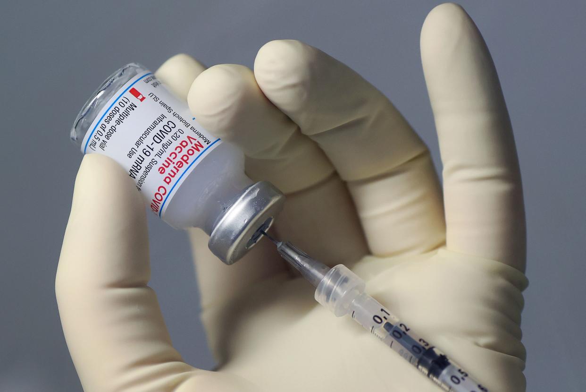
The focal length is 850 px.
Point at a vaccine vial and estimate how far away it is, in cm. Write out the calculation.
Position in the image: (176, 161)
Endpoints: (96, 91), (261, 237)
Size in pixels = √((261 - 96)² + (237 - 91)²) = 220 px
Physical size ≈ 4.6 cm
Depth = focal length · physical size / size in pixels = 850 · 4.6 / 220 = 17.8 cm
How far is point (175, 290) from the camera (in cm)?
25.6
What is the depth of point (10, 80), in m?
0.25
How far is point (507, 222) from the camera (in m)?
0.19
